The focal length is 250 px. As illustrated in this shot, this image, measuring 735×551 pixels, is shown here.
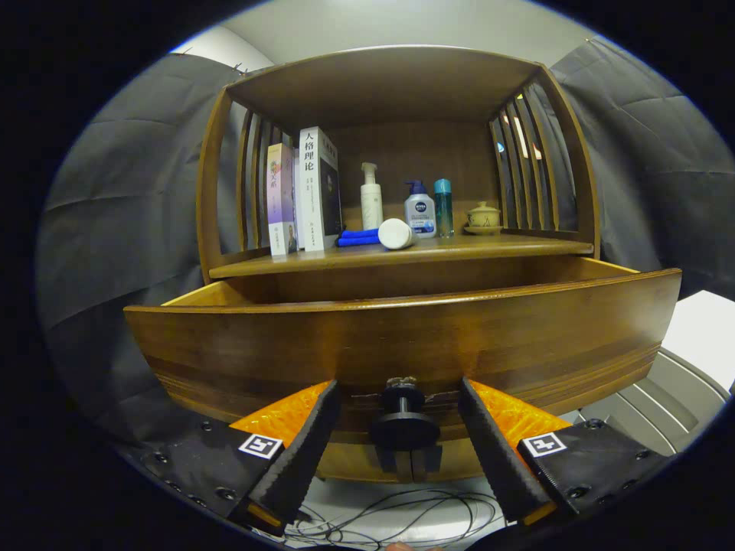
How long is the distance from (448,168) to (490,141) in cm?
16.0

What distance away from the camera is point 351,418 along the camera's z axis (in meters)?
0.147

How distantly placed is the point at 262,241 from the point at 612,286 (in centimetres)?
52.4

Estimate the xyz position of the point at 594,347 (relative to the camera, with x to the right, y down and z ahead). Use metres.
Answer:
(0.162, 0.059, 0.119)

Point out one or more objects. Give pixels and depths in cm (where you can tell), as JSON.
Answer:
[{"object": "white pump bottle", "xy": [370, 197], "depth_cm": 49.6}, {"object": "countertop", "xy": [519, 246], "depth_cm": 25.2}, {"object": "folded blue cloth", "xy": [358, 240], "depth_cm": 44.8}, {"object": "blue-capped bottle", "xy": [419, 209], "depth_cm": 48.0}, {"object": "saucer", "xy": [484, 231]}]

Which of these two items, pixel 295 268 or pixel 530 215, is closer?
pixel 295 268

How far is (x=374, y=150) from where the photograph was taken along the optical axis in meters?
0.577

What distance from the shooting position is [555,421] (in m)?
0.067

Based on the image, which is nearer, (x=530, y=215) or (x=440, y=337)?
(x=440, y=337)

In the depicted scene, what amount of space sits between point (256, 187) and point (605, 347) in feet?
1.879

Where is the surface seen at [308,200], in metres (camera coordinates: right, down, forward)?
(-0.104, -0.148, 0.409)

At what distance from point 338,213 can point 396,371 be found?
0.457 meters

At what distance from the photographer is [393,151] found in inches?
22.52

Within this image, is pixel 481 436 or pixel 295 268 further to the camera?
pixel 295 268

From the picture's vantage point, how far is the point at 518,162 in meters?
0.399

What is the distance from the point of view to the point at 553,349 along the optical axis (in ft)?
0.403

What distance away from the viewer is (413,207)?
1.579 ft

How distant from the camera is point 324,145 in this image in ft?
1.413
